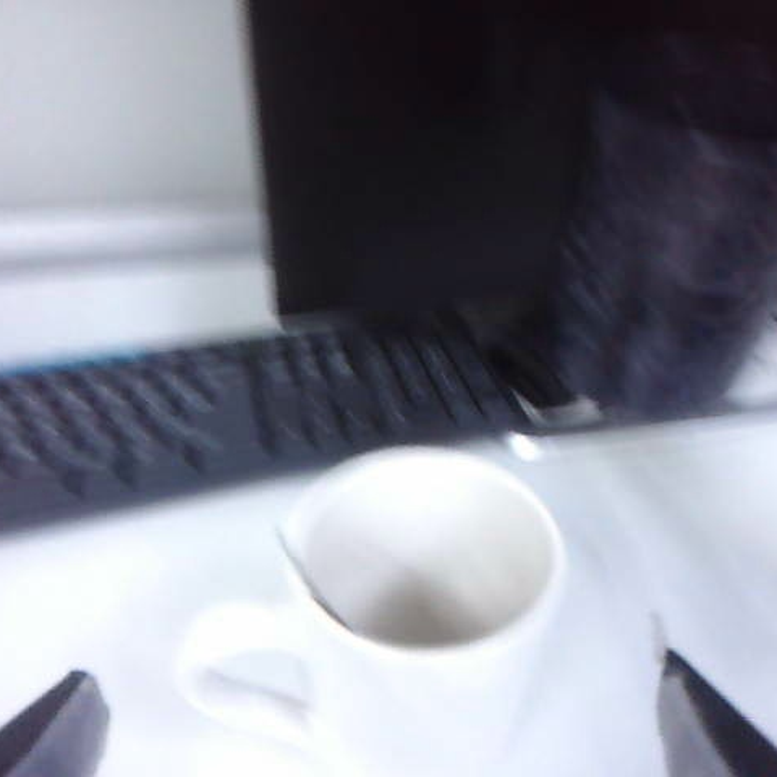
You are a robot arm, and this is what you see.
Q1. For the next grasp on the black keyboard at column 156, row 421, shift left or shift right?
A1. left

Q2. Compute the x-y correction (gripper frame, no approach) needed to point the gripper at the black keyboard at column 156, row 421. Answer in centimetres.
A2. 15.7 cm to the left and 13.8 cm down

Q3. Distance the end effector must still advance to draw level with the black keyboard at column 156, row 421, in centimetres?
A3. 29.0 cm

